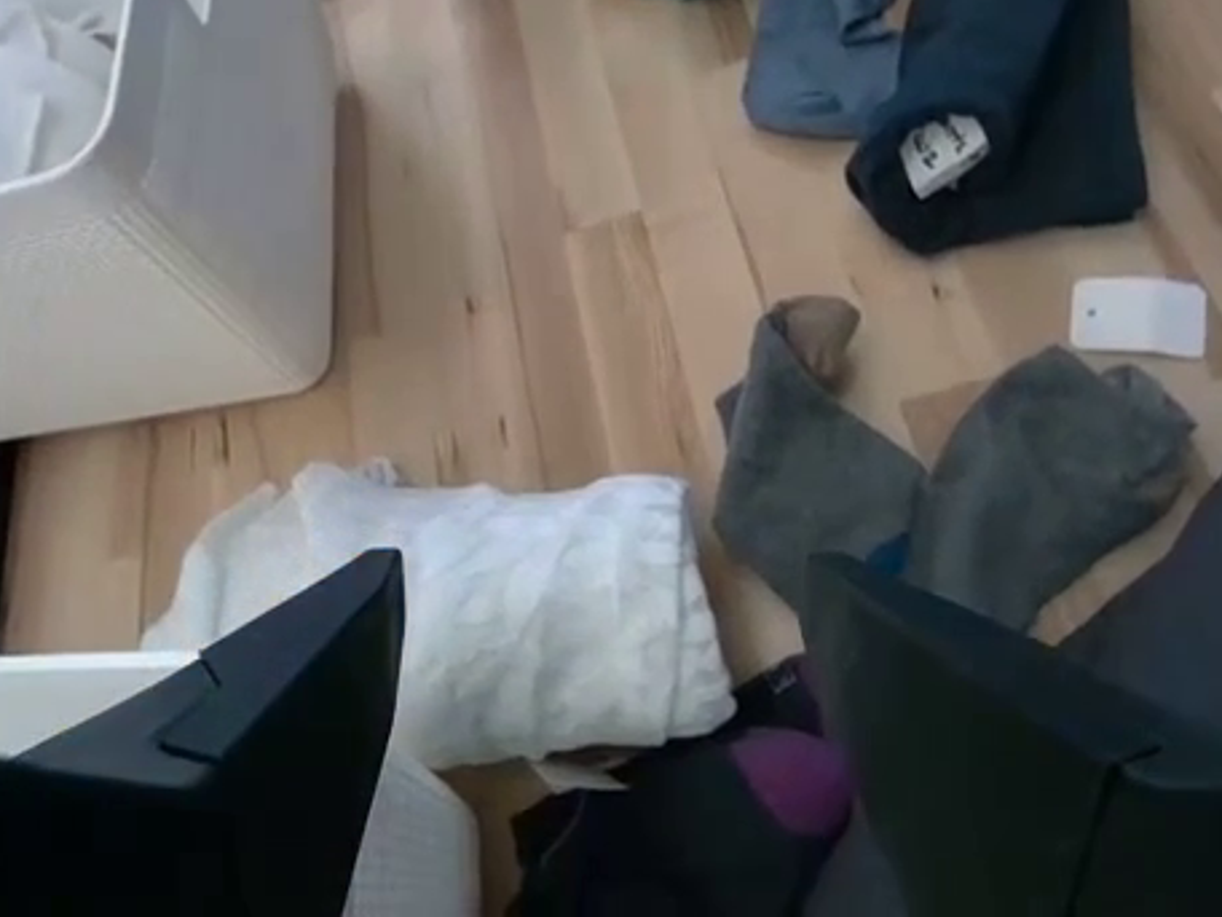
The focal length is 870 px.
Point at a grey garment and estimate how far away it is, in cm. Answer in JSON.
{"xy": [1062, 473], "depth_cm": 33.1}
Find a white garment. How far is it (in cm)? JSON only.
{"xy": [561, 639], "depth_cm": 30.7}
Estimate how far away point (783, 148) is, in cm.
45.1
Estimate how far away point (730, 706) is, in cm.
31.7
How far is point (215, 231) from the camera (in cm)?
35.1
